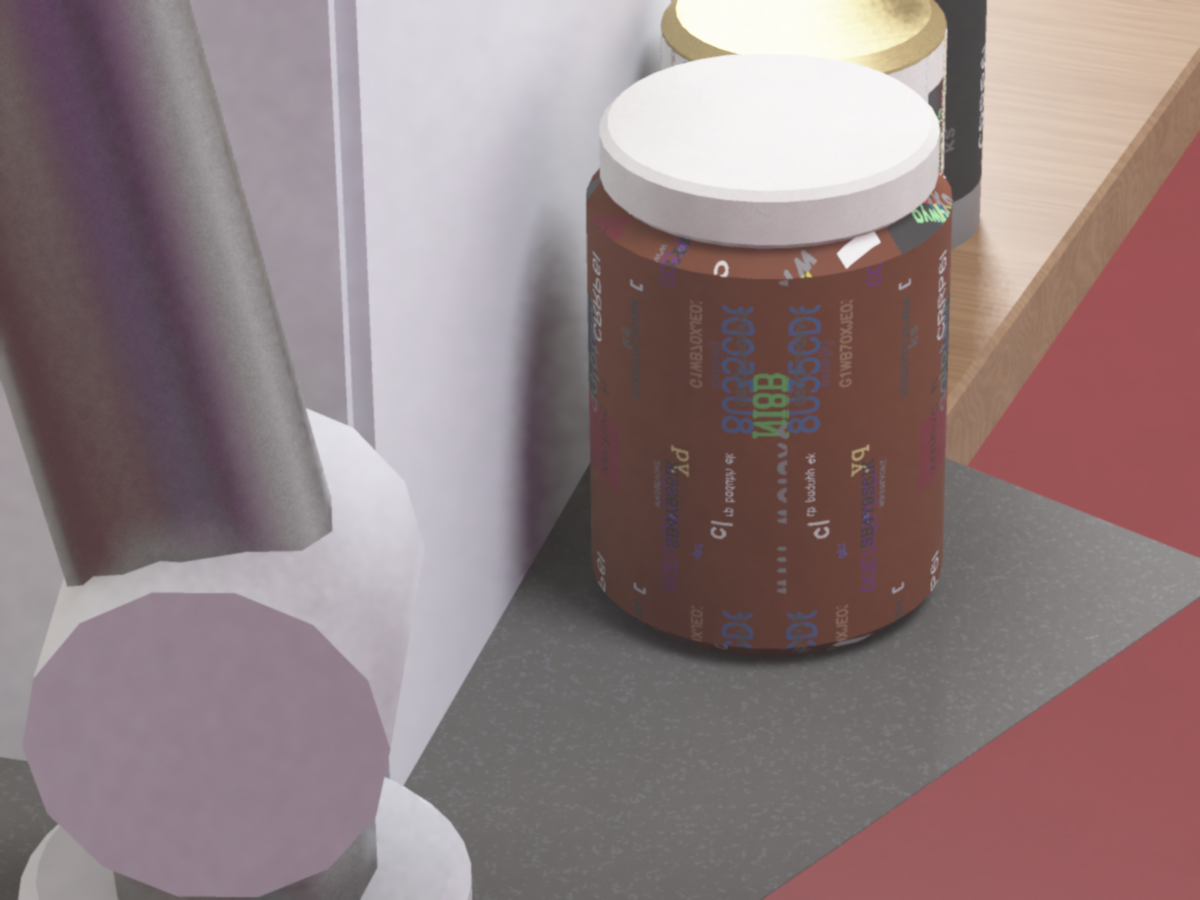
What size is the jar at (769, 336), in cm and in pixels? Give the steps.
Actual size: about 14.7 cm
Endpoints: (769, 53), (769, 655)
Size in pixels = 655 - 53 = 602 px
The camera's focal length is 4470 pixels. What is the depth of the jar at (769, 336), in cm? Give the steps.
Distance = focal length * actual size / size in pixels = 4470 * 14.7 / 602 = 109.2 cm
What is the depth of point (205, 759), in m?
0.89
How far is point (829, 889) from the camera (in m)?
2.43
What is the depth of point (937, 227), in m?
1.05
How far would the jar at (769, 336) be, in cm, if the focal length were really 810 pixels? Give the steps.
Distance = focal length * actual size / size in pixels = 810 * 14.7 / 602 = 19.8 cm
